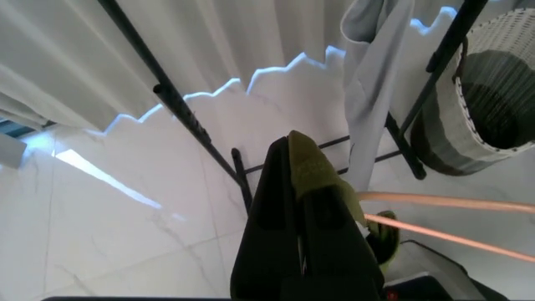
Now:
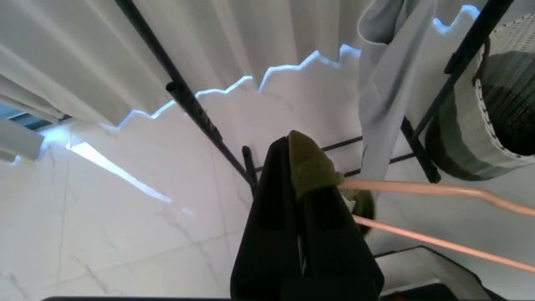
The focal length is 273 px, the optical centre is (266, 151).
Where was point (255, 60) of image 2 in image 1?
[242, 62]
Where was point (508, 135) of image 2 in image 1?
[488, 130]
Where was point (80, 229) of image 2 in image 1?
[67, 238]
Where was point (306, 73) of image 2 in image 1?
[293, 74]
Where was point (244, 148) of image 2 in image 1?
[233, 150]
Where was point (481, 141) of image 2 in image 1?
[463, 137]
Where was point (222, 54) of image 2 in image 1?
[209, 57]
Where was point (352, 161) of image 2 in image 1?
[340, 160]
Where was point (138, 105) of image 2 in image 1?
[124, 110]
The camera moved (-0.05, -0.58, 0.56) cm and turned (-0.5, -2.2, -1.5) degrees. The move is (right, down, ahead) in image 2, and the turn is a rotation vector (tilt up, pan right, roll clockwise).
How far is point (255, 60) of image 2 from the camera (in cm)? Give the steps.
Match in image 1: (242, 62)
Lens distortion: small
With the camera's turn undone = (242, 62) rotated by (0.5, 2.2, 1.5) degrees = (255, 59)
Disparity in y = 59 − 60 = -1 px, too small to triangulate
Depth ≈ 134.6 cm
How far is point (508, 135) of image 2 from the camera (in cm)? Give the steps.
Match in image 1: (488, 130)
Lens distortion: small
With the camera's turn undone = (488, 130) rotated by (0.5, 2.2, 1.5) degrees = (507, 133)
Disparity in y = 133 − 135 = -2 px, too small to triangulate
Depth ≈ 106.1 cm
